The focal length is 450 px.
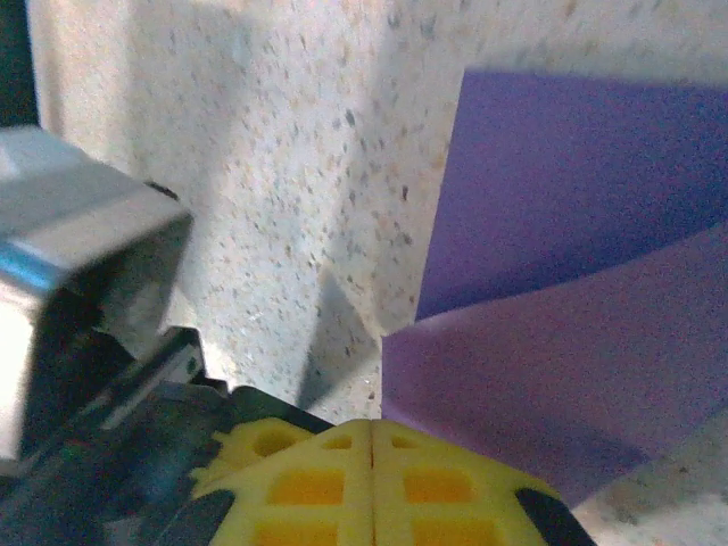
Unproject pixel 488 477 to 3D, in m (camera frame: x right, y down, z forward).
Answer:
(0.018, 0.030, 0.066)

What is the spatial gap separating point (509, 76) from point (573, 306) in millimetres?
48

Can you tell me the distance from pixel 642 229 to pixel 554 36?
1.54 inches

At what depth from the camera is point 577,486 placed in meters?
0.085

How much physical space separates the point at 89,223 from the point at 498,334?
0.079 m

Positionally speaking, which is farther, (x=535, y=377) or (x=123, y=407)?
(x=123, y=407)

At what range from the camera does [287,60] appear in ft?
0.470

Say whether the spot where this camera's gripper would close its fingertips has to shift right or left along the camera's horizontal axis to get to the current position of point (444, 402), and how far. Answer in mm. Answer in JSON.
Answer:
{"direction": "right", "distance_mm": 17}

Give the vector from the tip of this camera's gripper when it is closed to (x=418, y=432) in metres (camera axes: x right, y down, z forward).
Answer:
(0.008, -0.006, -0.011)

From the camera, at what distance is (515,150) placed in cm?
9.0

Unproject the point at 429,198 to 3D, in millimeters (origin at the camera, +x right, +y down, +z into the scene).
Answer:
(15, -19, 108)

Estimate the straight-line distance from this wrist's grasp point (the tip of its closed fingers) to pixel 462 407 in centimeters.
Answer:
2.3

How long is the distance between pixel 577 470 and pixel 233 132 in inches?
6.29

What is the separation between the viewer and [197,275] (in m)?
0.217

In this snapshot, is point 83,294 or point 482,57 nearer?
point 83,294

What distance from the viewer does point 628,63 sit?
0.243 ft

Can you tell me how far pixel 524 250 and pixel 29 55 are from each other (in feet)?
2.185

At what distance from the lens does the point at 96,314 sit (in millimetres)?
82

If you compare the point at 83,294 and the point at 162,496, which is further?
the point at 162,496

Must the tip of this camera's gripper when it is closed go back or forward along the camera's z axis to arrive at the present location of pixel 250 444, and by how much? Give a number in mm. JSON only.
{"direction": "forward", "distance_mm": 20}

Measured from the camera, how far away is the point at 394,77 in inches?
4.39

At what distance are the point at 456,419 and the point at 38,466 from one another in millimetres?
97

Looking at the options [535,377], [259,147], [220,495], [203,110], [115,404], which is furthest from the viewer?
[203,110]

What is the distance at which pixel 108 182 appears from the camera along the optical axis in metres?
0.085

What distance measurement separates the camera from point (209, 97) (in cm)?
18.6

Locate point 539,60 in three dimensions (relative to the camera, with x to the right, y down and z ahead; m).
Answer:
(0.033, -0.042, 0.085)

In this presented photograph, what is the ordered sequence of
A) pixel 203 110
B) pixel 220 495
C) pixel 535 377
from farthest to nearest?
pixel 203 110
pixel 535 377
pixel 220 495
